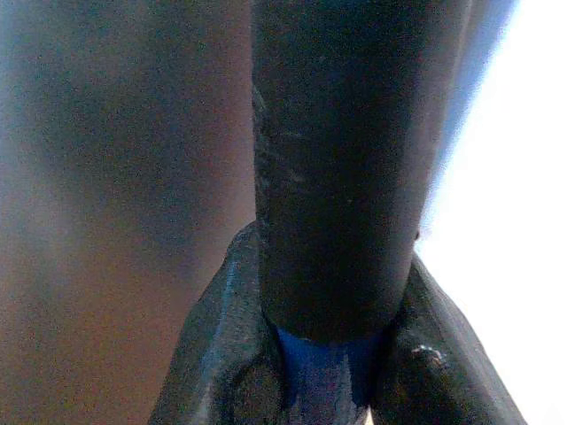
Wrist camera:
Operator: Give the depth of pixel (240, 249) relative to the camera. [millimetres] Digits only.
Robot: 70
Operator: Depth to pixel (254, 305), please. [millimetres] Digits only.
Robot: 61
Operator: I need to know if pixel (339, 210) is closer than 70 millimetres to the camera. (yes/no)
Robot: yes
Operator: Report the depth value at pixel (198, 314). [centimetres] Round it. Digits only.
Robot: 6
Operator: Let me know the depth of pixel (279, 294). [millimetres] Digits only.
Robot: 59
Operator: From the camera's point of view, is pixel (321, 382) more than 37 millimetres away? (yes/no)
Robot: yes
